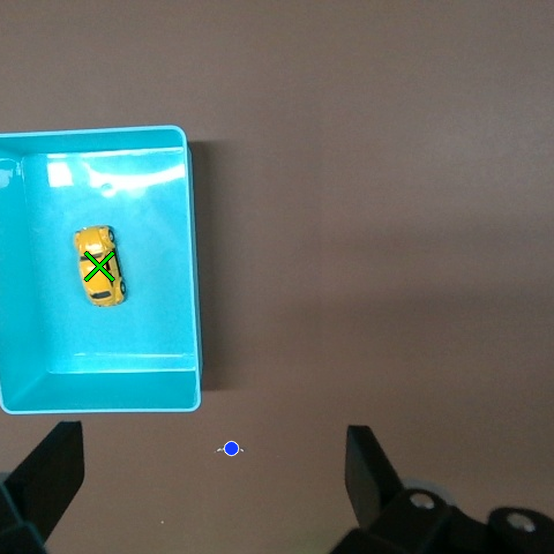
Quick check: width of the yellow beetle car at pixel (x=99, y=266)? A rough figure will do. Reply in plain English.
From the image, the width of the yellow beetle car at pixel (x=99, y=266) is estimated at 5 cm.

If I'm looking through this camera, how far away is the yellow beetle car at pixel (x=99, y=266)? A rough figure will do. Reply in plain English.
From the viewpoint of this photo, the yellow beetle car at pixel (x=99, y=266) is 57 cm away.

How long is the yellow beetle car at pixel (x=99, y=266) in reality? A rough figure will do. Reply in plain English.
Measured along its longest side, the yellow beetle car at pixel (x=99, y=266) is about 10 cm.

